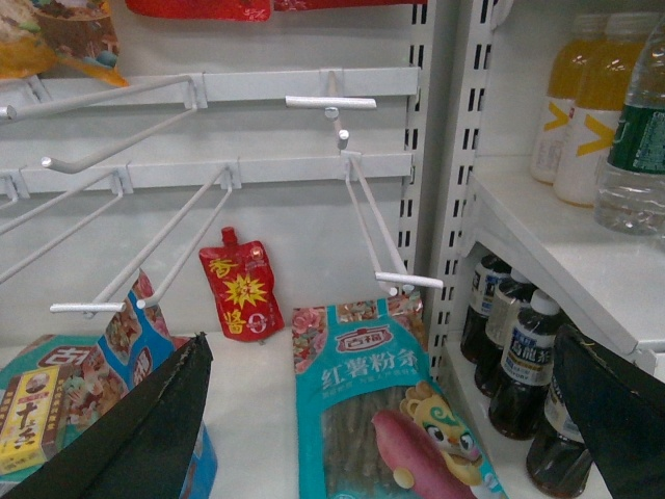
how far do the fingers have to go forward to get to the teal packet at (381, 436)
In centimeters, please.
Answer:
20.5cm.
left or right for the green wrap label
Answer:
Right.
Which vertical adjustment, up or down in the camera picture, aims the jaws straight at the teal packet at (381, 436)?
Answer:
Down.
Please say if the teal packet at (381, 436) is on the left or right of the tool.
Answer:
Right.
